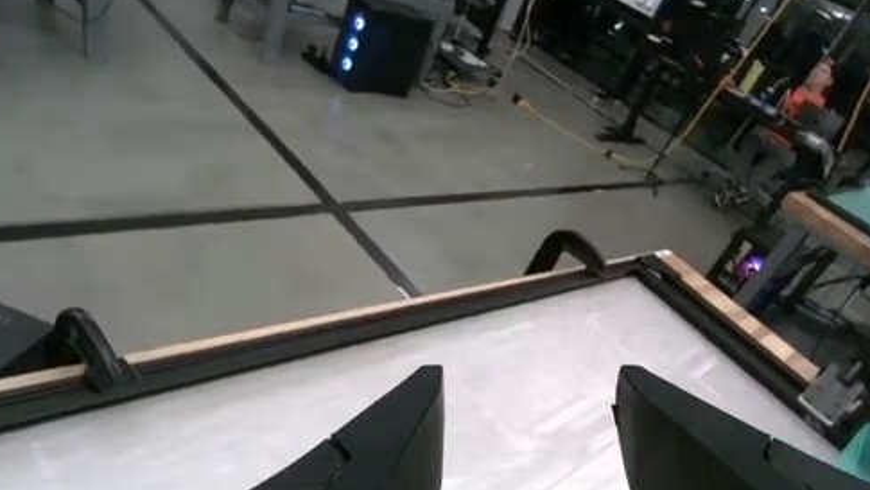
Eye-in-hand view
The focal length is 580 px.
(1) Tell me how wide the black box @ (386,31) is. Reply in plain English.
Solution: My estimate is 0.51 meters.
